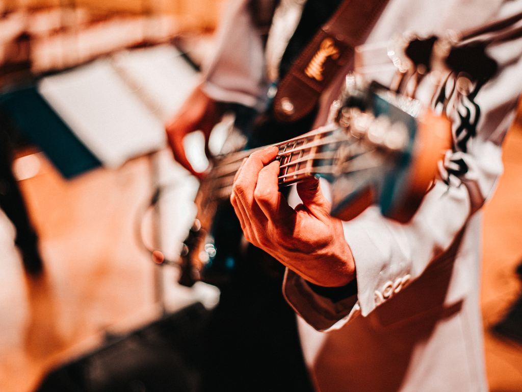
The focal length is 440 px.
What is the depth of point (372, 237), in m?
0.96
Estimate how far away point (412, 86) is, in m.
1.00
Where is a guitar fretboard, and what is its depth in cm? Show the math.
Position in the image: (288, 157)
Edges: (209, 179), (346, 139)
Apparent size = sqrt((346 - 209)^2 + (179 - 139)^2) = 143 px
True size ≈ 27.2 cm
Distance = focal length * true size / apparent size = 440 * 27.2 / 143 = 83.7 cm
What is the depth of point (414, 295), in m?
1.22
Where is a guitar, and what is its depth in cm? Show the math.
Position in the image: (344, 156)
Edges: (183, 244), (448, 121)
Apparent size = sqrt((448 - 183)^2 + (244 - 121)^2) = 292 px
True size ≈ 50.6 cm
Distance = focal length * true size / apparent size = 440 * 50.6 / 292 = 76.2 cm
